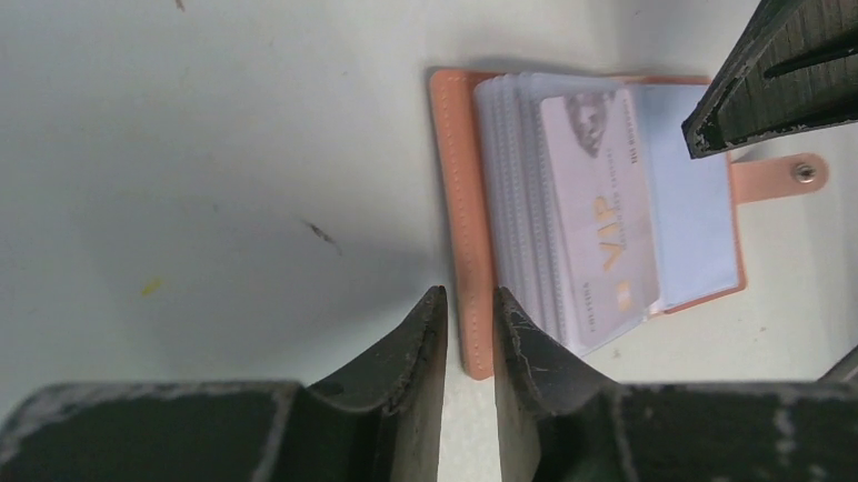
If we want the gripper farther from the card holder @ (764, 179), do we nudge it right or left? left
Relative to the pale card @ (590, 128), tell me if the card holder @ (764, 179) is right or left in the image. right
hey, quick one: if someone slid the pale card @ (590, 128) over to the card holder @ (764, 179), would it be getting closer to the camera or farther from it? farther
